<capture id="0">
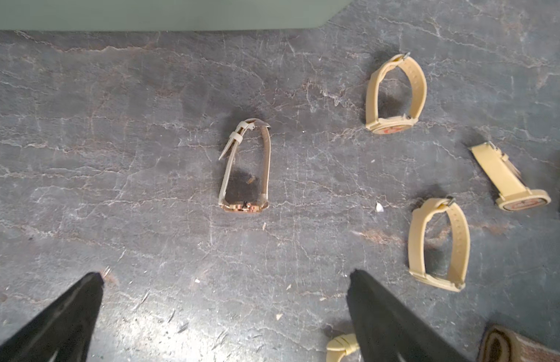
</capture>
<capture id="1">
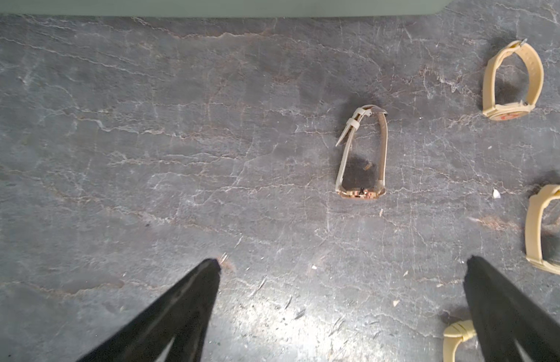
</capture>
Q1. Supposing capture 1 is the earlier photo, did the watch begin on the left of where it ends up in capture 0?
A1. no

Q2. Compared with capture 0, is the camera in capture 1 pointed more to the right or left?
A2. left

